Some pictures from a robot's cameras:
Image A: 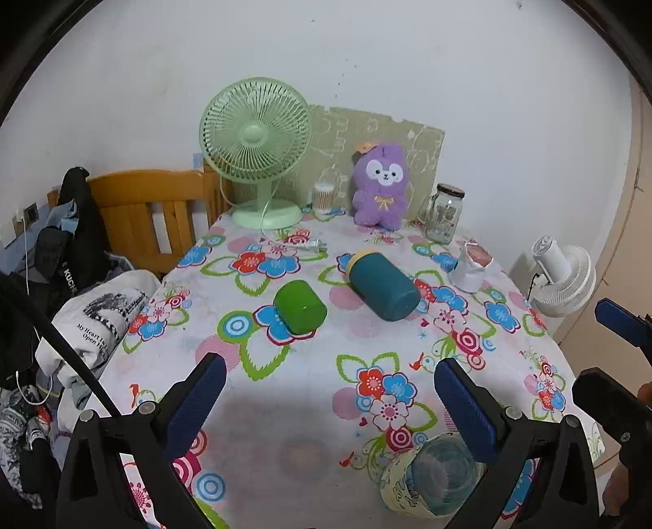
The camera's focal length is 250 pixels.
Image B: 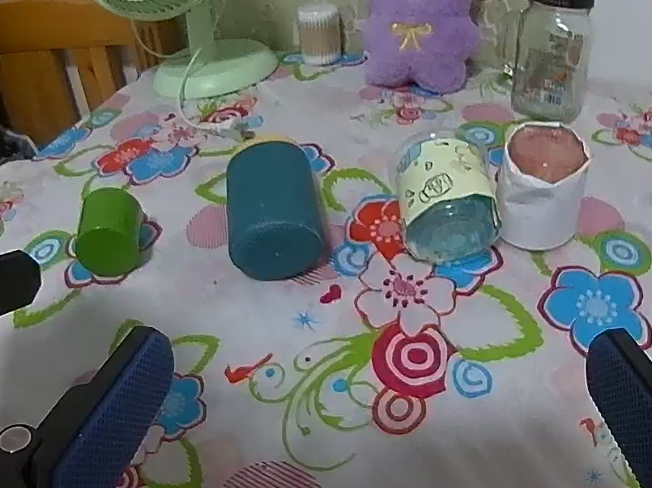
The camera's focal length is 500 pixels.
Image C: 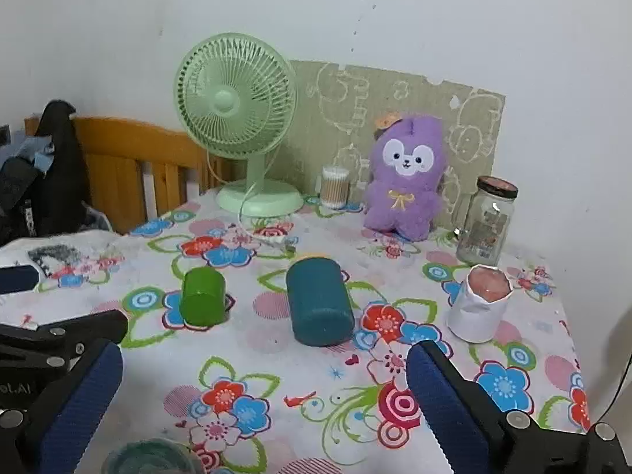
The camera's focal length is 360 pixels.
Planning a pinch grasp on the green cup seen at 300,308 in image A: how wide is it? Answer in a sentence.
The physical width of the green cup seen at 300,308 in image A comes out to 51 millimetres.
